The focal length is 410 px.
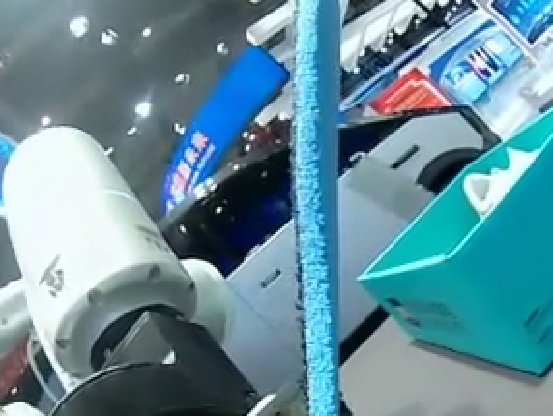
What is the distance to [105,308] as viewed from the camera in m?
0.190

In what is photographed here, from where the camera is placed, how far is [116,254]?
20.3cm

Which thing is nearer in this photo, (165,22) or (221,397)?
(221,397)

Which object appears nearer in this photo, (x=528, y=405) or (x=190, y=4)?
(x=528, y=405)

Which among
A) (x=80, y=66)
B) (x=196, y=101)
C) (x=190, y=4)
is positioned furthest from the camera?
(x=196, y=101)

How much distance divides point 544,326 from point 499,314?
4.7 centimetres

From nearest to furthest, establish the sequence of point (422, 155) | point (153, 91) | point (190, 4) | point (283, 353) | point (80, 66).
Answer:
point (283, 353) < point (422, 155) < point (80, 66) < point (190, 4) < point (153, 91)

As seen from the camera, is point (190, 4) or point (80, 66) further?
point (190, 4)

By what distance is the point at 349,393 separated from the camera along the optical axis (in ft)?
2.165

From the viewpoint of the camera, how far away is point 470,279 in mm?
288

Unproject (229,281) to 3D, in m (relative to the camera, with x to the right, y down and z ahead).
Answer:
(-0.299, 0.450, 2.519)

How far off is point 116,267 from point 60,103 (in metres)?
5.952

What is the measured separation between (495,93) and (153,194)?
18.603 feet

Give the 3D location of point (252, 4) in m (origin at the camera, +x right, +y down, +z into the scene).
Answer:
(-0.471, -3.324, 6.117)

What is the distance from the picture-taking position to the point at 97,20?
4.654m

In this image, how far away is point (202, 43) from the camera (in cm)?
606.2

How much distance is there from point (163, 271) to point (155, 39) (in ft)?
19.944

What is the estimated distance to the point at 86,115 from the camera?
553.7 centimetres

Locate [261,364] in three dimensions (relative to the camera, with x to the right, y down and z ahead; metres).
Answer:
(-0.105, 0.967, 2.426)

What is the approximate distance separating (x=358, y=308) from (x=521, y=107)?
15.427ft

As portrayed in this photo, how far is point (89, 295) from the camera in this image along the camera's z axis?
0.186 meters

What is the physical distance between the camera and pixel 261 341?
2.449 meters

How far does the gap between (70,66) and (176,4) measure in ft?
5.529
